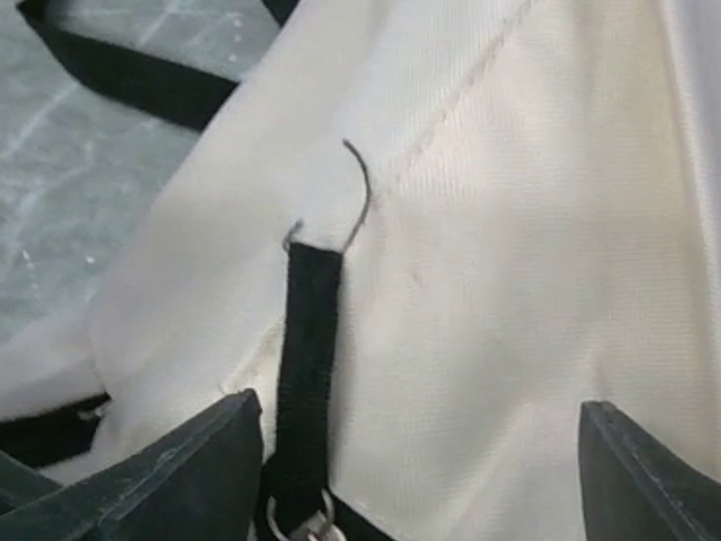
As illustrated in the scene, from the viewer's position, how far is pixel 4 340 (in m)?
0.364

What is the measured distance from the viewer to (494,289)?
0.188m

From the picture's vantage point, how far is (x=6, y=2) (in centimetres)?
38.9

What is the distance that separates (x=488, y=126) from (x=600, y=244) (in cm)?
3.7

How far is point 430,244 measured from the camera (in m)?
0.192

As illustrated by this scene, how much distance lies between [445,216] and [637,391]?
60 mm

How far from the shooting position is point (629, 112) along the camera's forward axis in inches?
7.42

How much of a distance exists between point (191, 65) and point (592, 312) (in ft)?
0.810

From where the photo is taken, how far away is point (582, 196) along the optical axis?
18.9 centimetres

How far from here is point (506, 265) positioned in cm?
18.9

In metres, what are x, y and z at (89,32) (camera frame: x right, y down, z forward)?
(-0.116, -0.102, 0.384)

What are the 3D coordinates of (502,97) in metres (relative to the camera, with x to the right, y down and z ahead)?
(0.033, -0.040, 0.196)

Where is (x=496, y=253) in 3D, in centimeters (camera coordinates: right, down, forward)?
(3.1, -0.4, 19.0)

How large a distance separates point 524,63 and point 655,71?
0.098 feet

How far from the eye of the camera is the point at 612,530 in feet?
0.354

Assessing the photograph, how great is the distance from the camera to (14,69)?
0.384m

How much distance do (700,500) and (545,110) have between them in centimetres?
12.1

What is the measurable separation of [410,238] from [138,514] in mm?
111
